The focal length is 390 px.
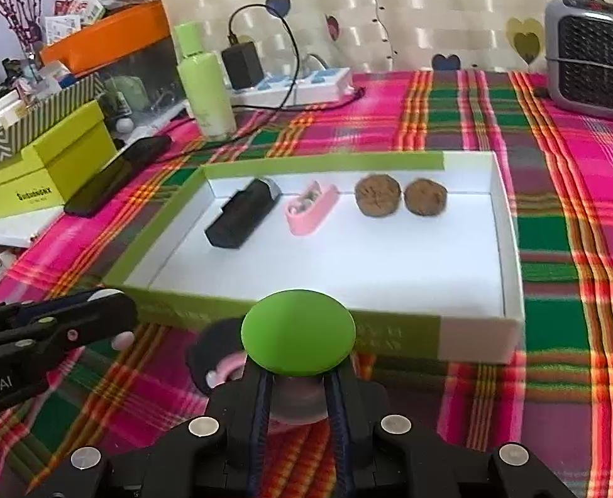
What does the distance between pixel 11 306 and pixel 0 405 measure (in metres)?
0.092

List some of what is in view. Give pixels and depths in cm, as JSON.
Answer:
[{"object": "grey heater", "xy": [592, 53], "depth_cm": 28.2}, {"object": "power strip", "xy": [303, 87], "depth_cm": 47.6}, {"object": "pink clip", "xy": [309, 208], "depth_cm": 26.7}, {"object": "green bottle", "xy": [204, 87], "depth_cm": 41.7}]

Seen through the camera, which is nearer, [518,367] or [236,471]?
[236,471]

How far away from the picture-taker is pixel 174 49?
0.615 m

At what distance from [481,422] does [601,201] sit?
201mm

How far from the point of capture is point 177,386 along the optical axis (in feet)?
0.650

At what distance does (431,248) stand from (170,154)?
36.2 cm

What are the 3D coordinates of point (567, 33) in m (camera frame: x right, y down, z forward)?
(0.272, -0.222, 0.286)

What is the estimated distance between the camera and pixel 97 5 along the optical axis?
1.579 ft

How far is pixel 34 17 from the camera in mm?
608

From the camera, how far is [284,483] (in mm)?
146

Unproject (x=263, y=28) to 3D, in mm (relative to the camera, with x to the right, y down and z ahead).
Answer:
(-73, -388, 600)

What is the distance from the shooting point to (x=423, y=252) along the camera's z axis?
0.234m

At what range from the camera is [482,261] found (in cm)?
21.6

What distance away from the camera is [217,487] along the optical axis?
0.208 feet

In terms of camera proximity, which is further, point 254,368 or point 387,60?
point 387,60

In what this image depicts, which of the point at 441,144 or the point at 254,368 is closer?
the point at 254,368

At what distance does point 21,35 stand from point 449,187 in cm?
95.8
